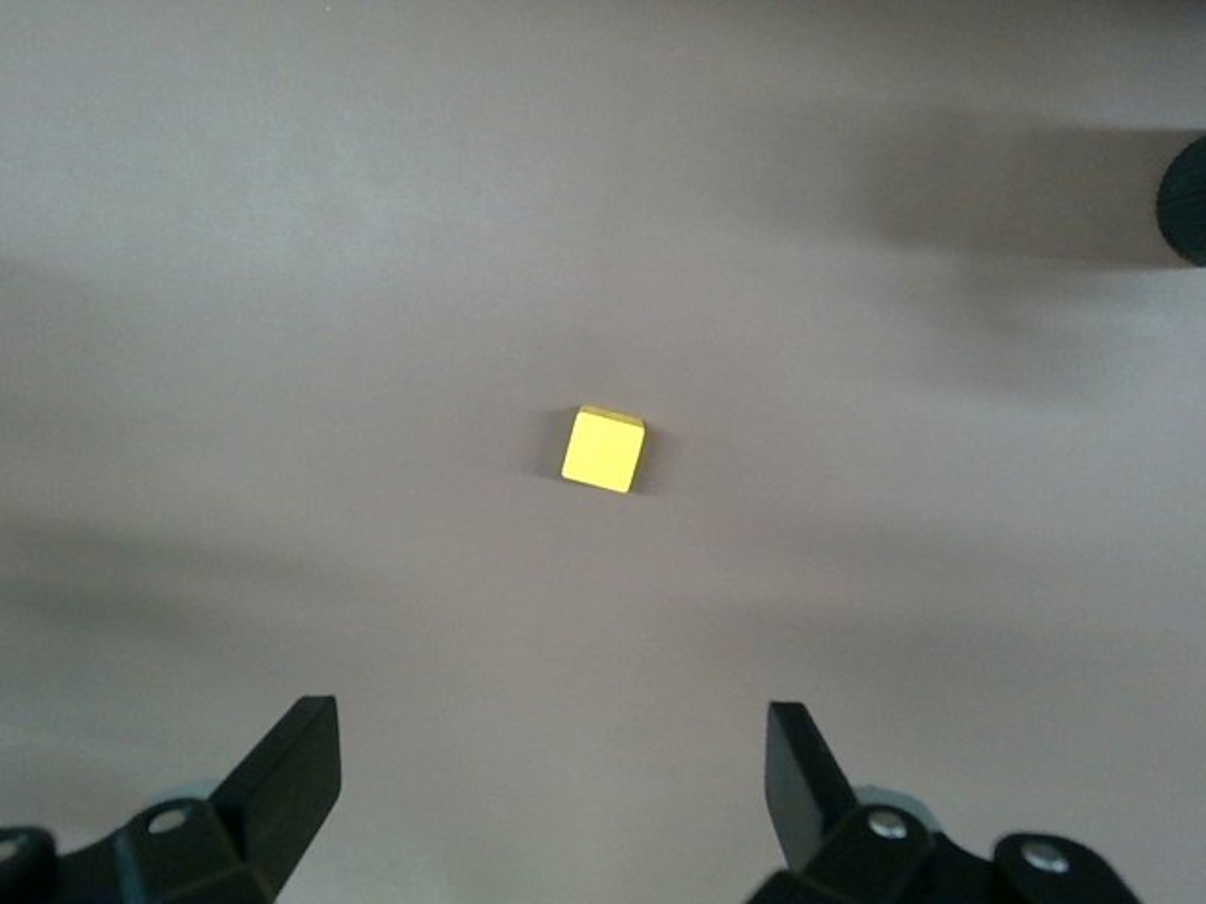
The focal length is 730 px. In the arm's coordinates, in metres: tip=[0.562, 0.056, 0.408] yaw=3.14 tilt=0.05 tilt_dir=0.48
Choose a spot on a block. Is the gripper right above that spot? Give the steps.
Block: pixel (603, 449)
Spot straight below the gripper: (609, 467)
Offset right in the image ≈ -0.004 m
Offset up in the image ≈ 0.013 m
Image right, in the arm's axes = (cos(yaw), sin(yaw)) = (cos(3.14), sin(3.14)) = (-1.000, 0.002)
Image up, in the arm's axes = (-sin(yaw), cos(yaw)) = (-0.002, -1.000)
Move = offset right × image right + offset up × image up = -0.004 × (-1.000, 0.002) + 0.013 × (-0.002, -1.000) = (0.004, -0.013) m
Target = tip + move = (0.562, 0.056) + (0.004, -0.013) = (0.566, 0.043) m
Distance to move = √(0.004² + (-0.013)²) = 0.014 m
Lined up (within 0.02 m)? 0.014 < 0.02, so yes
